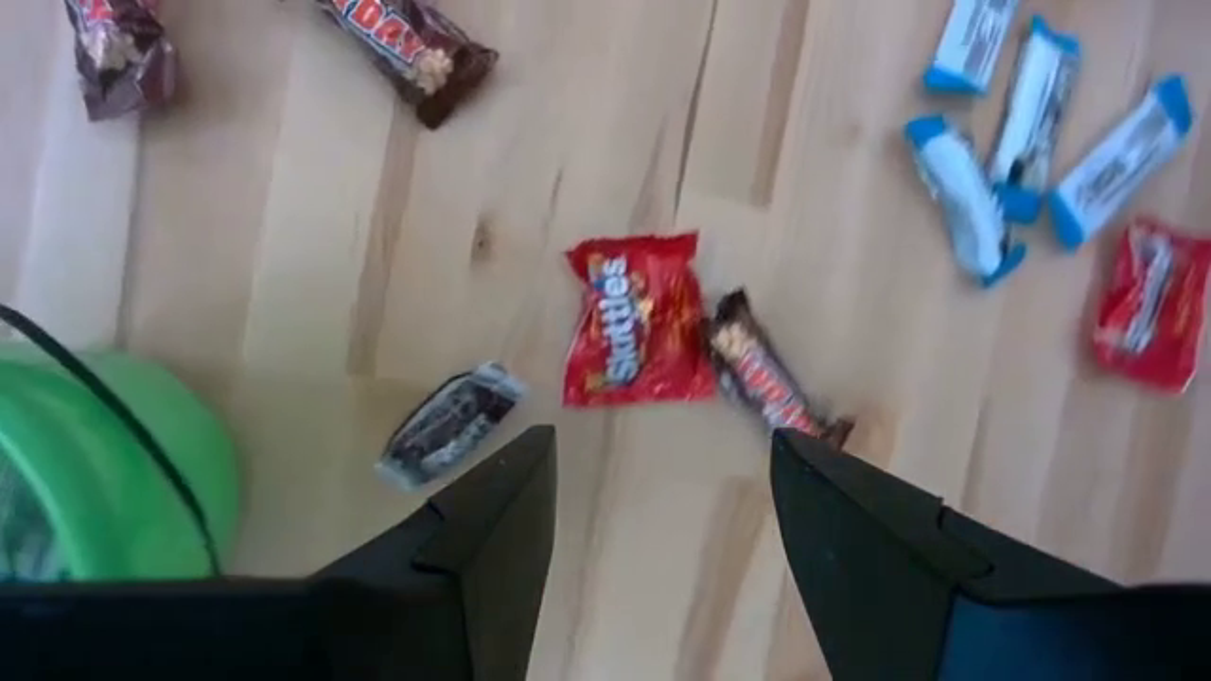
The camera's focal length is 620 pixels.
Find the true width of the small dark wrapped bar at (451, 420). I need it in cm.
3.1 cm
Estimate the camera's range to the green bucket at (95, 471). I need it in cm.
14.4 cm
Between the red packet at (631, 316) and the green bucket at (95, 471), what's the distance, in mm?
183 mm
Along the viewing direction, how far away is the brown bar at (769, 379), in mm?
266 mm
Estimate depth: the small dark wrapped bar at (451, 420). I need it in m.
0.260 m
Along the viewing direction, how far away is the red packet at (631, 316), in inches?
10.4 in
